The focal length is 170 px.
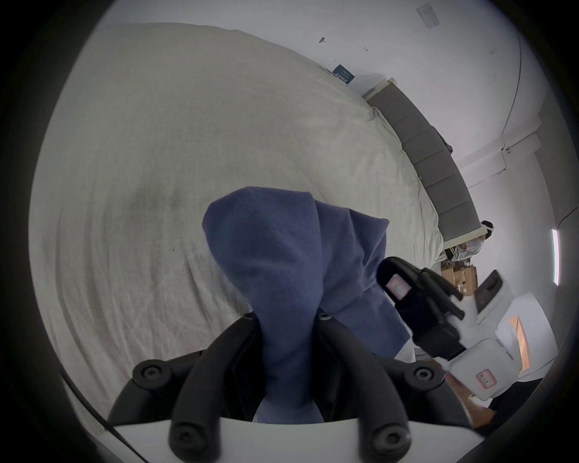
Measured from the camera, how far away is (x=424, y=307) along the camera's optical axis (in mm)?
111

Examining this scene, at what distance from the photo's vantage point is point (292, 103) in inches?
10.51

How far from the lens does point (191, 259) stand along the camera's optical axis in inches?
4.32

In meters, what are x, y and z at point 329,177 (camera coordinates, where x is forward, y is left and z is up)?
(0.248, -0.060, 0.084)

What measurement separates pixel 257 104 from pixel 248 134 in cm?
8.3

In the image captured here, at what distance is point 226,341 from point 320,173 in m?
0.232

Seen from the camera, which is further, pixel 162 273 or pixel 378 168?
pixel 378 168

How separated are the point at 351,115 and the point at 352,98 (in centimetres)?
35.9

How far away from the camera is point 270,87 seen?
248 mm

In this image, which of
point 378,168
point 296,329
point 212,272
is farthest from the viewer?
point 378,168

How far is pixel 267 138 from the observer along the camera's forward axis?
19.4cm

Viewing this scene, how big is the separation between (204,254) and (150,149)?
0.107m

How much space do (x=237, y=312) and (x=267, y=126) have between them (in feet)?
0.720

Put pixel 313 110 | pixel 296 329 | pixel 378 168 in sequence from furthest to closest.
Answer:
pixel 378 168 > pixel 313 110 > pixel 296 329

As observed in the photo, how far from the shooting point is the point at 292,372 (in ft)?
0.244

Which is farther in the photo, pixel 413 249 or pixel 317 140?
pixel 413 249

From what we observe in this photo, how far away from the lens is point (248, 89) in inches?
8.11

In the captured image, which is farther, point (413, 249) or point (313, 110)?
point (413, 249)

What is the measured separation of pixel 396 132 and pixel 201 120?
3.832 feet

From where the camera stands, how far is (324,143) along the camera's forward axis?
0.278 meters

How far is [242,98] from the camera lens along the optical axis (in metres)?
0.193

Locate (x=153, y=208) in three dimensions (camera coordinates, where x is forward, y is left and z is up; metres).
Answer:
(0.101, 0.102, 0.018)

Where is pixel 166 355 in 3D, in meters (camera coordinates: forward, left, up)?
(0.075, 0.084, -0.084)
